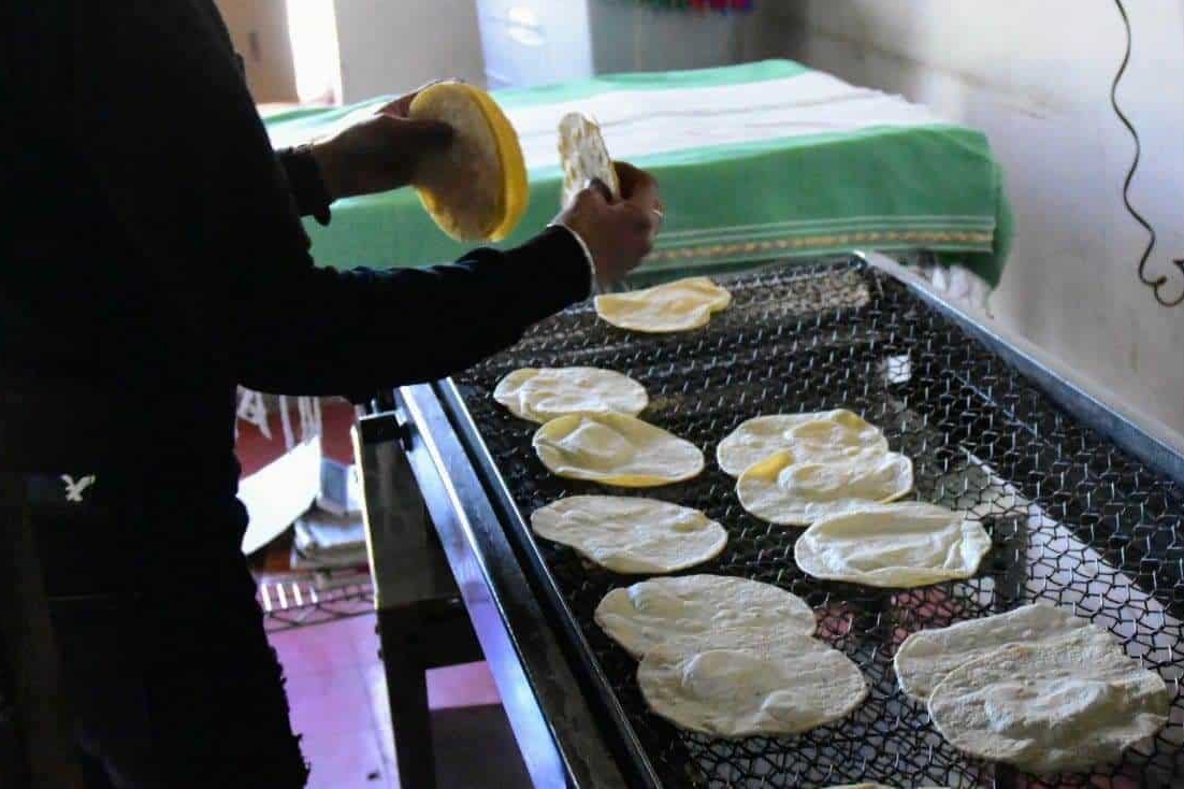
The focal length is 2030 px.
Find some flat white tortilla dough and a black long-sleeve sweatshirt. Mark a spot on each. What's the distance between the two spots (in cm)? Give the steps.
Flat white tortilla dough: pixel (1052, 703), depth ≈ 145.8 cm
Black long-sleeve sweatshirt: pixel (154, 204), depth ≈ 133.7 cm
Difference in the image plane ≈ 71.1 cm
Depth difference = 145.8 − 133.7 = 12.1 cm
Straight-line distance = √(difference in the image plane² + depth difference²) = √(71.1² + 12.1²) = 72.1 cm
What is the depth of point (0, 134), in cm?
135.7
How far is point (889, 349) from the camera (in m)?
2.093
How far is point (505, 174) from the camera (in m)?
1.764
